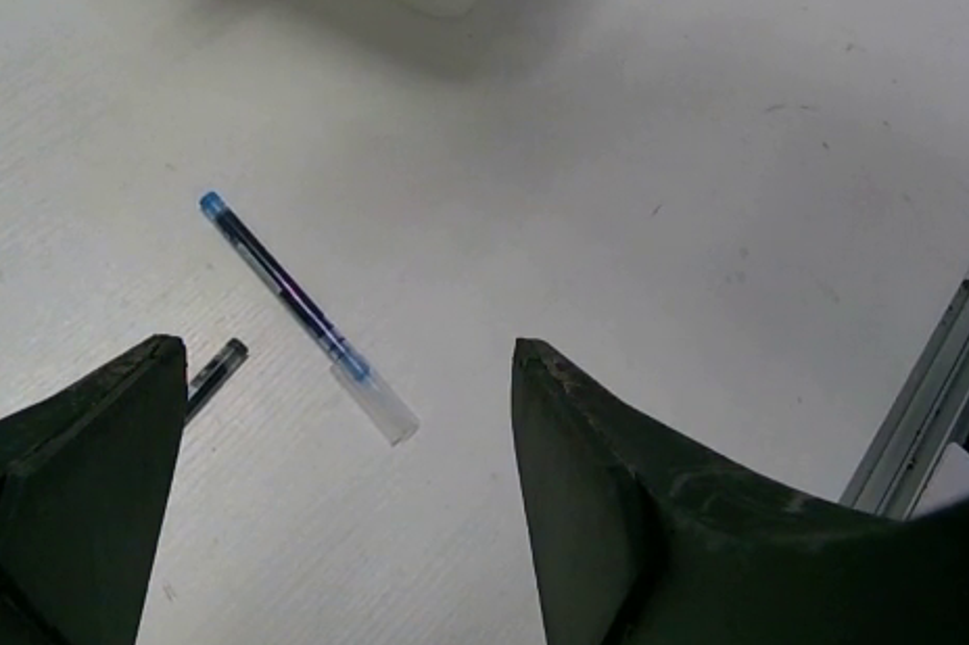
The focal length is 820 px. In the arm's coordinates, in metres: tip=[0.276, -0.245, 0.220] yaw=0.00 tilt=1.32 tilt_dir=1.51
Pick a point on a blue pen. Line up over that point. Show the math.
Blue pen: pixel (356, 374)
Where the gripper would land: (252, 512)
Offset right in the picture: about 0.041 m
Offset up in the picture: about 0.060 m
Picture right, in the arm's axes = (cos(yaw), sin(yaw)) = (cos(0.00), sin(0.00)) = (1.000, 0.000)
Picture up, in the arm's axes = (-sin(yaw), cos(yaw)) = (0.000, 1.000)
Move = offset right * picture right + offset up * picture up = 0.041 * (1.000, 0.000) + 0.060 * (0.000, 1.000) = (0.041, 0.060) m
New position = tip + move = (0.276, -0.245) + (0.041, 0.060) = (0.317, -0.185) m
Length of the move = sqrt(0.041^2 + 0.060^2) = 0.073 m
Lined up before the move (within 0.02 m)? 0.073 >= 0.02, so no
